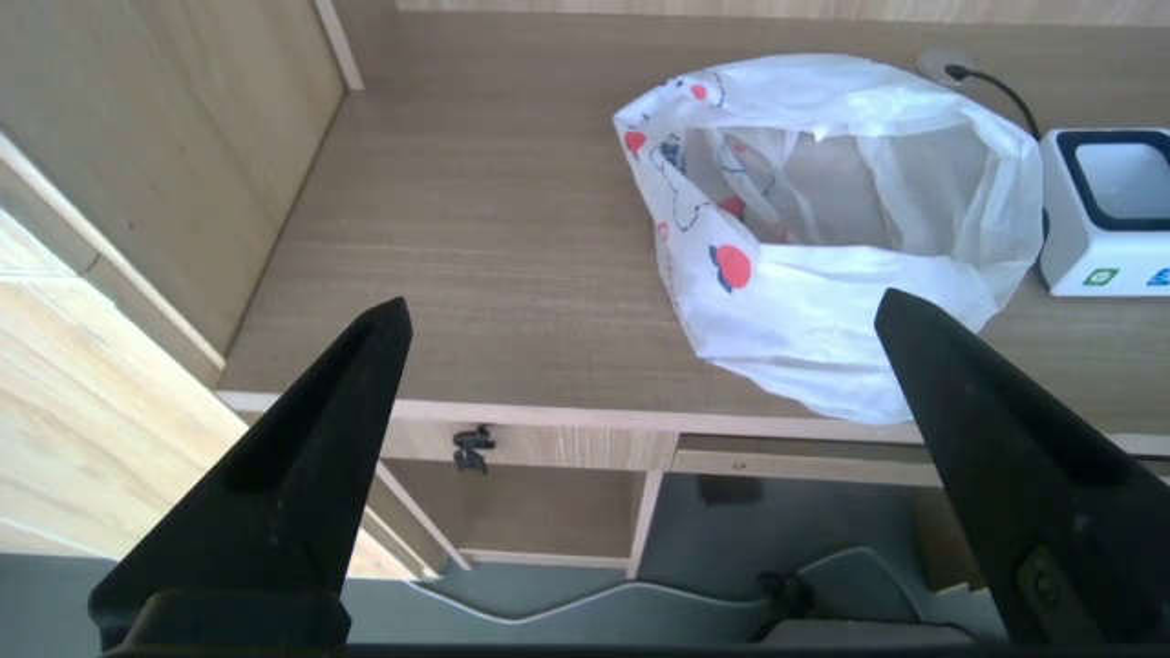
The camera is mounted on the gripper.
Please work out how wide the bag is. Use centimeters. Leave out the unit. 29.1
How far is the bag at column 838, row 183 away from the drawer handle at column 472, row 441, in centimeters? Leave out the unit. 36.1
